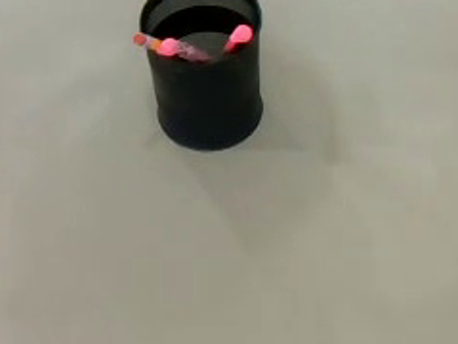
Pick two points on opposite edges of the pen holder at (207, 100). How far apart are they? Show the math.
Real size ~ 7.3 cm
Edges: (150, 65), (259, 62)
Size in pixels = sqrt((259 - 150)**2 + (65 - 62)**2) = 109 px
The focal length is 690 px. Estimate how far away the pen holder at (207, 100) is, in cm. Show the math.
Distance from the camera = focal length * real size / size in pixels = 690 * 7.3 / 109 = 46.2 cm
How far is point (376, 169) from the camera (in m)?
0.50
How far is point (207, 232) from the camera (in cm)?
48.7
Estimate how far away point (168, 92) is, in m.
0.47
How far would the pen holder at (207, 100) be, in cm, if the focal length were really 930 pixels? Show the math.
Distance from the camera = focal length * real size / size in pixels = 930 * 7.3 / 109 = 62.3 cm
